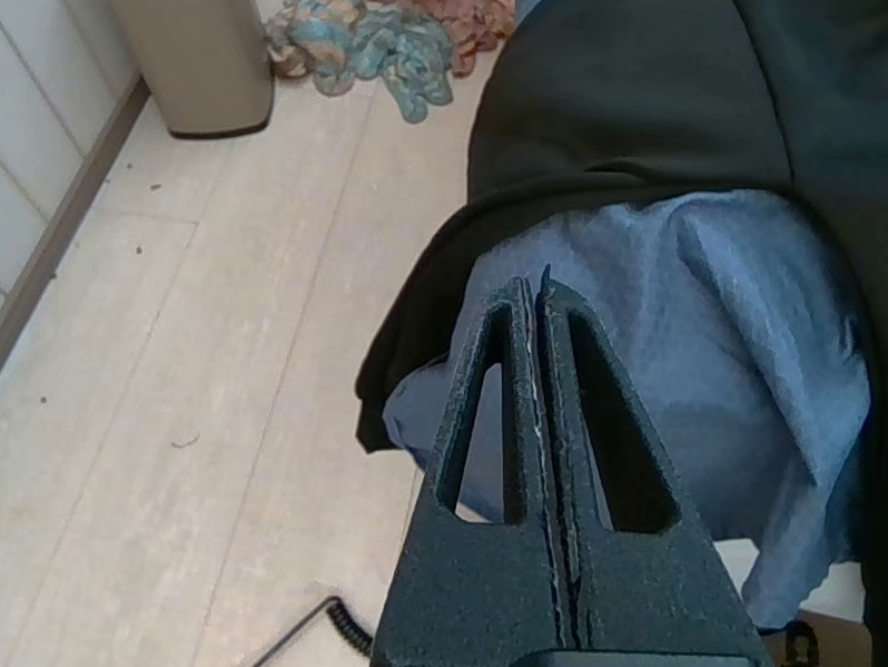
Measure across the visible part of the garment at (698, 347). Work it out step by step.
Physical size ≈ 20.4 cm
Edges: (554, 217), (856, 489)
Apparent size = √((856 − 554)² + (489 − 217)²) = 406 px
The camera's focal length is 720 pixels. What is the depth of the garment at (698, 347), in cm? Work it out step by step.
Distance from the camera = focal length × physical size ÷ apparent size = 720 × 20.4 ÷ 406 = 36.2 cm
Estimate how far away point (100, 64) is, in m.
1.125
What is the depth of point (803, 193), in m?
0.334
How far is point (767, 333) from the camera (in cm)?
32.1
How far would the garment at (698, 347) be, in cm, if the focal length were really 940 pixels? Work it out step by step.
Distance from the camera = focal length × physical size ÷ apparent size = 940 × 20.4 ÷ 406 = 47.2 cm
